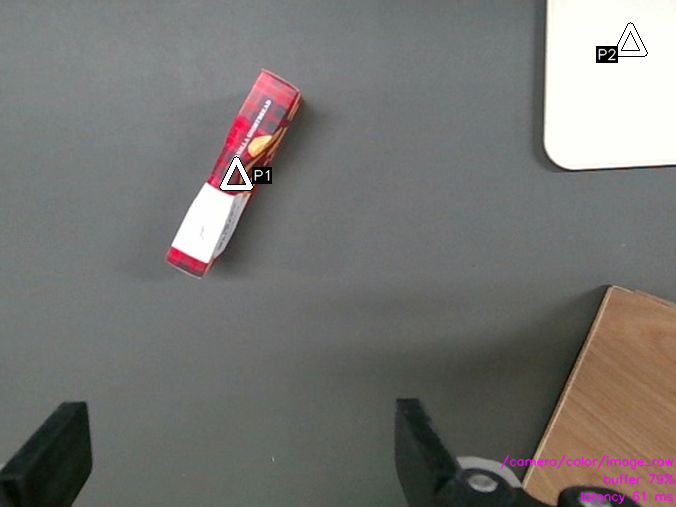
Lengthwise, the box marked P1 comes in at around 8.7 inches.
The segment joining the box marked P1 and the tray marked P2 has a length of 17.7 inches.
